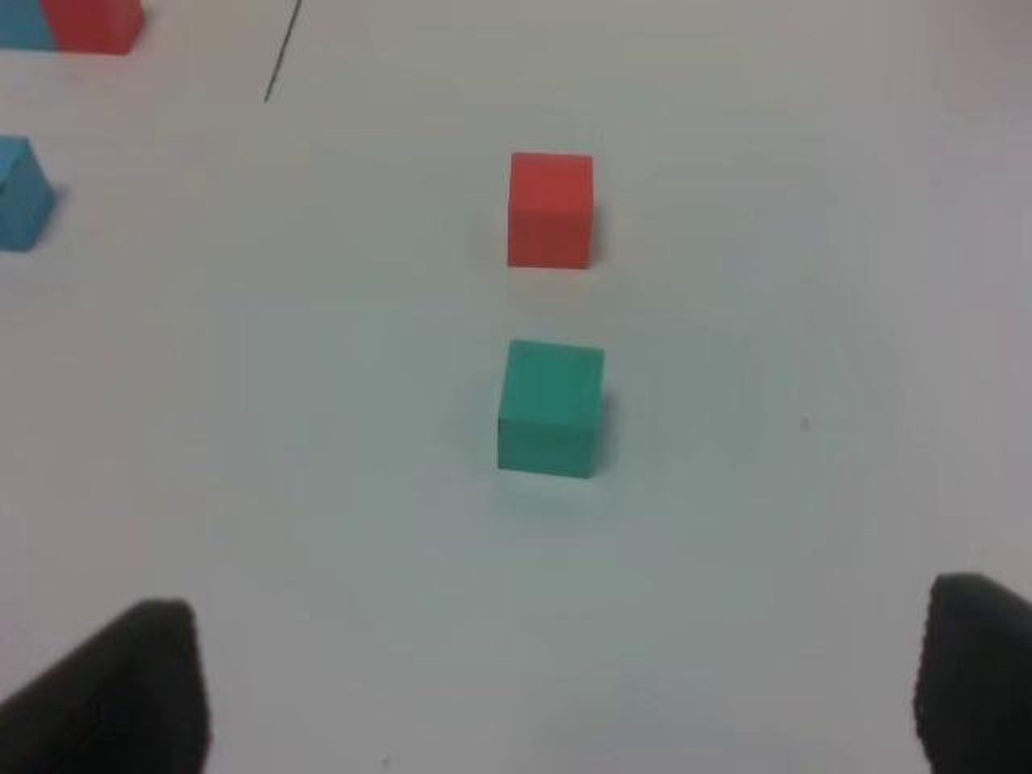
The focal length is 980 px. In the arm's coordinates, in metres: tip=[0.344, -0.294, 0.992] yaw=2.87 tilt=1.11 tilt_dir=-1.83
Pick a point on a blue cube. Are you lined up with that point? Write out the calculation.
Blue cube: pixel (26, 197)
Going straight down, the gripper lands: below the picture
Offset right in the picture ≈ -0.233 m
Offset up in the picture ≈ 0.331 m
Picture right, in the arm's axes = (cos(yaw), sin(yaw)) = (cos(2.87), sin(2.87)) = (-0.963, 0.268)
Picture up, in the arm's axes = (-sin(yaw), cos(yaw)) = (-0.268, -0.963)
Move = offset right × picture right + offset up × picture up = -0.233 × (-0.963, 0.268) + 0.331 × (-0.268, -0.963) = (0.136, -0.381) m
New position = tip + move = (0.344, -0.294) + (0.136, -0.381) = (0.480, -0.675) m
Length of the move = √(0.136² + (-0.381)²) = 0.405 m
Lined up (within 0.02 m)? 0.405 ≥ 0.02, so no
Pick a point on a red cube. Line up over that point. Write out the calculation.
Red cube: pixel (550, 186)
Going straight down, the gripper lands: below the picture
Offset right in the picture ≈ 0.019 m
Offset up in the picture ≈ 0.325 m
Picture right, in the arm's axes = (cos(yaw), sin(yaw)) = (cos(2.87), sin(2.87)) = (-0.963, 0.268)
Picture up, in the arm's axes = (-sin(yaw), cos(yaw)) = (-0.268, -0.963)
Move = offset right × picture right + offset up × picture up = 0.019 × (-0.963, 0.268) + 0.325 × (-0.268, -0.963) = (-0.105, -0.308) m
New position = tip + move = (0.344, -0.294) + (-0.105, -0.308) = (0.239, -0.602) m
Length of the move = √((-0.105)² + (-0.308)²) = 0.325 m
Lined up to begin with (within 0.02 m)? 0.325 ≥ 0.02, so no
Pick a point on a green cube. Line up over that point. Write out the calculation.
Green cube: pixel (550, 418)
Going straight down, the gripper lands: below the picture
Offset right in the picture ≈ 0.015 m
Offset up in the picture ≈ 0.186 m
Picture right, in the arm's axes = (cos(yaw), sin(yaw)) = (cos(2.87), sin(2.87)) = (-0.963, 0.268)
Picture up, in the arm's axes = (-sin(yaw), cos(yaw)) = (-0.268, -0.963)
Move = offset right × picture right + offset up × picture up = 0.015 × (-0.963, 0.268) + 0.186 × (-0.268, -0.963) = (-0.064, -0.175) m
New position = tip + move = (0.344, -0.294) + (-0.064, -0.175) = (0.280, -0.469) m
Length of the move = √((-0.064)² + (-0.175)²) = 0.186 m
Lined up to begin with (within 0.02 m)? 0.186 ≥ 0.02, so no
